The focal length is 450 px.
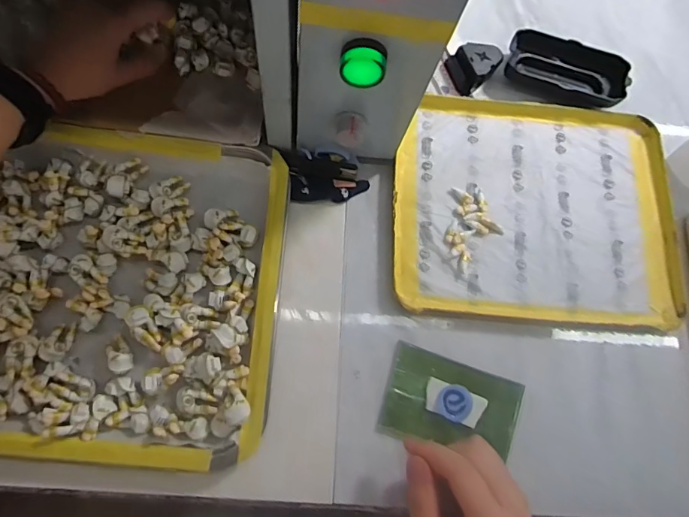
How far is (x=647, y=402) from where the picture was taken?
37.8 centimetres

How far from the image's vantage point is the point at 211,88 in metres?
0.372

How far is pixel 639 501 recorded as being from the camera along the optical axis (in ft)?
1.199

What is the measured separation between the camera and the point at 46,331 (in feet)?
1.085

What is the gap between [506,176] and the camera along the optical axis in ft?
1.361

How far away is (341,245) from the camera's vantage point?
0.387 m

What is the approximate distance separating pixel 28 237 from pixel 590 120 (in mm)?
500

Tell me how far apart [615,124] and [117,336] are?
47.8cm

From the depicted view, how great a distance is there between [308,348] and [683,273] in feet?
1.069

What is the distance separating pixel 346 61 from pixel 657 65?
37.6cm

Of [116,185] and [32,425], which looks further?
[116,185]

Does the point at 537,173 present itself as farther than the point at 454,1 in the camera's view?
Yes

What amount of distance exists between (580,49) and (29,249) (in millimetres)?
519

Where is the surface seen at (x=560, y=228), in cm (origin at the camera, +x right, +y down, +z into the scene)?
(18.8, -2.7, 40.5)

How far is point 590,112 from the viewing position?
0.432m

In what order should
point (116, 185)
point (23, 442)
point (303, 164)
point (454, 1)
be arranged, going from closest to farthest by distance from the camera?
1. point (454, 1)
2. point (23, 442)
3. point (116, 185)
4. point (303, 164)

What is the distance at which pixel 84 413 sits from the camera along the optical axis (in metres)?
0.305

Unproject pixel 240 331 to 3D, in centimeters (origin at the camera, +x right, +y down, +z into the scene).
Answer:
(-8.1, 5.7, 33.9)

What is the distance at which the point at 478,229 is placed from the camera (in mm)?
395

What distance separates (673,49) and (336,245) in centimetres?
40.2

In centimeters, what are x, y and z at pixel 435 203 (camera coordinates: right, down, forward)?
(7.9, -4.9, 40.0)

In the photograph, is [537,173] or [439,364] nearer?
[439,364]

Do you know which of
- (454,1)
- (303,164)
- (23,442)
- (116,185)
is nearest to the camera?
(454,1)
